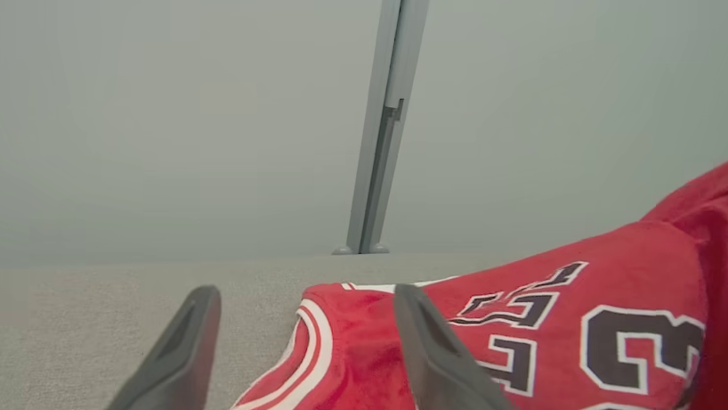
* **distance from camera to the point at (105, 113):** 56.8 centimeters.
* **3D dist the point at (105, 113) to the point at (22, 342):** 39.3 centimeters.
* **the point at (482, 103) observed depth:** 78.3 centimeters.
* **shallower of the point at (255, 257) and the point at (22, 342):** The point at (22, 342).
